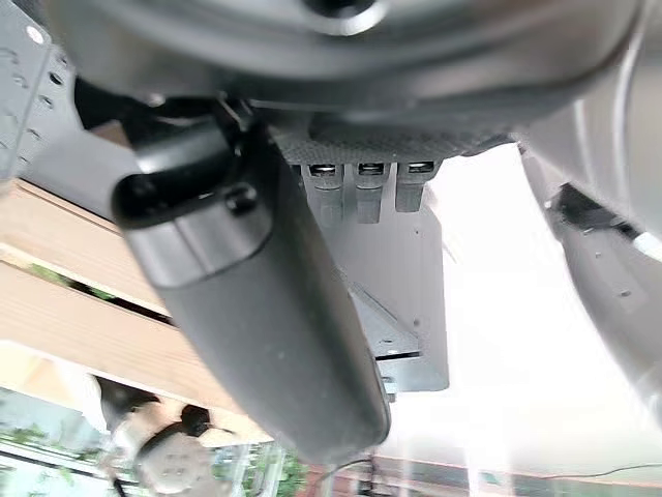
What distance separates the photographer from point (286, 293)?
6.7cm

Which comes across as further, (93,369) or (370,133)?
(93,369)

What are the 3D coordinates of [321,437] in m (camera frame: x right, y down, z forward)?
(-0.002, 0.055, 0.095)

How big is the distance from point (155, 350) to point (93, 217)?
0.153 meters

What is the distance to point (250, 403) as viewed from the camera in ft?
0.275

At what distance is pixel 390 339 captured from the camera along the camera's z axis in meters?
0.494

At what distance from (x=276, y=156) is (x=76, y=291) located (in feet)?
1.188

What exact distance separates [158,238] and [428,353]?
573 mm

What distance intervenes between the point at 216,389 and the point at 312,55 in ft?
1.243

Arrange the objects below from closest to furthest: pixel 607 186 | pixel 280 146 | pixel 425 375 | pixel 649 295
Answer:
pixel 280 146 < pixel 607 186 < pixel 649 295 < pixel 425 375

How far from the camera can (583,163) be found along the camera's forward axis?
0.124 m

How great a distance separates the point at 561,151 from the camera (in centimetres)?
12.5

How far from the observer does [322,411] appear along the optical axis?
0.293ft

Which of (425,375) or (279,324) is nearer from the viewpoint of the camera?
(279,324)

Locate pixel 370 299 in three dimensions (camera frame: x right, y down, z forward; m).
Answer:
(0.065, 0.063, 0.475)

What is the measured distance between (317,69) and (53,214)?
1.242 ft

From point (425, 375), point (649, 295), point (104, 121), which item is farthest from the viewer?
point (425, 375)

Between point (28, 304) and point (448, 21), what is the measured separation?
402 millimetres

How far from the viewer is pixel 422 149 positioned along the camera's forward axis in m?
0.079

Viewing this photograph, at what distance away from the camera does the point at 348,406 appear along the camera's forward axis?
93mm

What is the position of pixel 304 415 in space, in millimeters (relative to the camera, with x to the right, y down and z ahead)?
(-7, 44, 88)

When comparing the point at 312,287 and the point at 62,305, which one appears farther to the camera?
the point at 62,305

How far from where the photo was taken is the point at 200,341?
72mm
